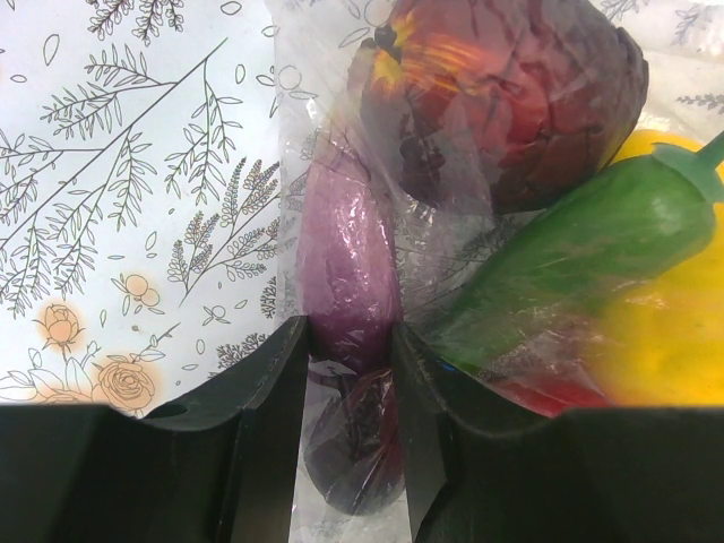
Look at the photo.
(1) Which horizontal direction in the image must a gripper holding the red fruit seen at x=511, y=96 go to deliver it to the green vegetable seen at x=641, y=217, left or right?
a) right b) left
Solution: a
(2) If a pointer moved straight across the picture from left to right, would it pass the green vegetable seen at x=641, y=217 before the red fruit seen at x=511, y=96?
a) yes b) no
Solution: b
